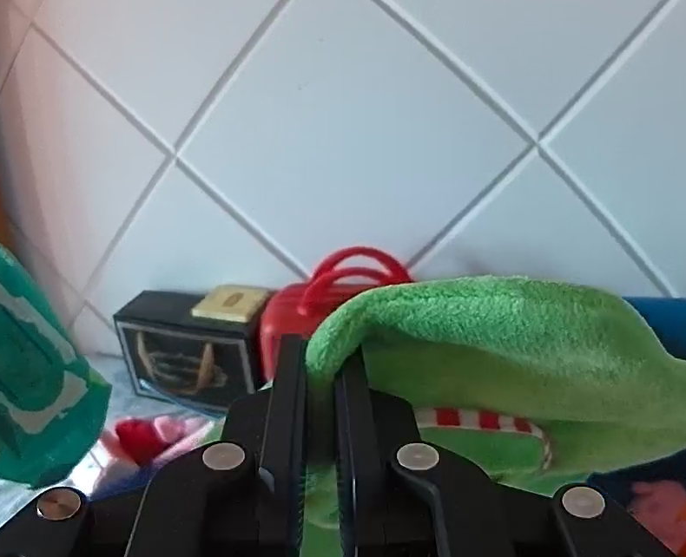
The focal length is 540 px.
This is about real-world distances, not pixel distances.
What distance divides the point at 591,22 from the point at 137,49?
733 mm

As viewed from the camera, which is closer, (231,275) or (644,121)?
(644,121)

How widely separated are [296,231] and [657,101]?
618 mm

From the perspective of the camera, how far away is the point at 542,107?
0.720 metres

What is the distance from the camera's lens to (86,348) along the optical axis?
3.724 ft

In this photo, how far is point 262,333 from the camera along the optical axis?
30.97 inches

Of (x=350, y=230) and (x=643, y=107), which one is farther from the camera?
(x=350, y=230)

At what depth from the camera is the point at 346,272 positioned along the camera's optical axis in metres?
0.791

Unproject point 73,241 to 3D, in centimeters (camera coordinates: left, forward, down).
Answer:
(55.6, 101.0, -6.5)

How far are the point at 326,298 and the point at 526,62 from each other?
0.454 metres

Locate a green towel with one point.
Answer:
(513,363)

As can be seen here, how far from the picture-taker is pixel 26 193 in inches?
38.89

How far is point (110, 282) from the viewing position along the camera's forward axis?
1.030m

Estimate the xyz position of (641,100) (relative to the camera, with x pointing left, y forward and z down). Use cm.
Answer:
(-44.9, 67.9, -25.1)

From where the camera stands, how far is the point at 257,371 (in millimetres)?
854

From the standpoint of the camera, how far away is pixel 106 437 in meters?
0.726

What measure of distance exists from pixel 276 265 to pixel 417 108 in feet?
1.184
